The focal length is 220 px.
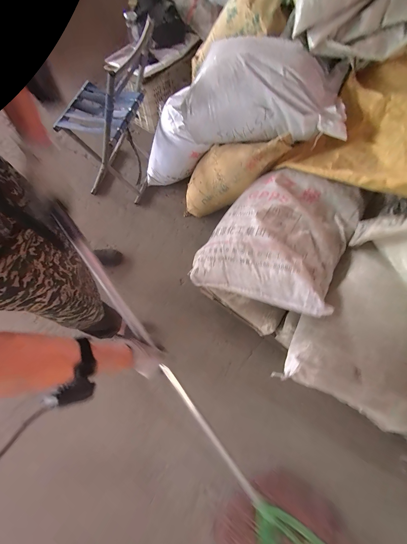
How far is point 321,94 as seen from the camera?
2.570 feet

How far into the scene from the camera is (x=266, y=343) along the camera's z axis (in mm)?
1024

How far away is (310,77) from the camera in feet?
2.569

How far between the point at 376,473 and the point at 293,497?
35.5 centimetres

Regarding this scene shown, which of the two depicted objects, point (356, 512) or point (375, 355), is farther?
point (356, 512)

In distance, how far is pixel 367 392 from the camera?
53.7cm

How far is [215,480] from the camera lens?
0.848 m

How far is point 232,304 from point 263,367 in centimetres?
38.3

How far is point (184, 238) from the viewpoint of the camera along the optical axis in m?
1.253

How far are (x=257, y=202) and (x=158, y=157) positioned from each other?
78.6 centimetres

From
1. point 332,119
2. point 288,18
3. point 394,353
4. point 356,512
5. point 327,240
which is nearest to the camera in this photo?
point 394,353

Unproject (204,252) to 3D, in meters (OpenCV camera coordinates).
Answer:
(0.003, -0.067, 0.775)

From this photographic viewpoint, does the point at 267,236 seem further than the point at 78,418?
No

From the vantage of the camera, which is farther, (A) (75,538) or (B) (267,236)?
(A) (75,538)

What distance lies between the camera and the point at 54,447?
0.805 metres

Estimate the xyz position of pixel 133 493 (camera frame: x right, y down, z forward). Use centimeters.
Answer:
(-25.4, 79.5, 80.2)

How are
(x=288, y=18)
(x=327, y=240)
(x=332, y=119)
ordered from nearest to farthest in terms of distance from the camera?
1. (x=327, y=240)
2. (x=332, y=119)
3. (x=288, y=18)

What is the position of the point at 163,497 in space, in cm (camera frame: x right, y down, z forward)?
(-14.7, 82.3, 81.5)

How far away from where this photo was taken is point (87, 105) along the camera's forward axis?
44.17 inches

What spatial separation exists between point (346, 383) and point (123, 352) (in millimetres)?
503

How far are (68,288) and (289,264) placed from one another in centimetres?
59.8

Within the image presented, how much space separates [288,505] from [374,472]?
1.223 ft

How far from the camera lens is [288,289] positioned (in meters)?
0.570
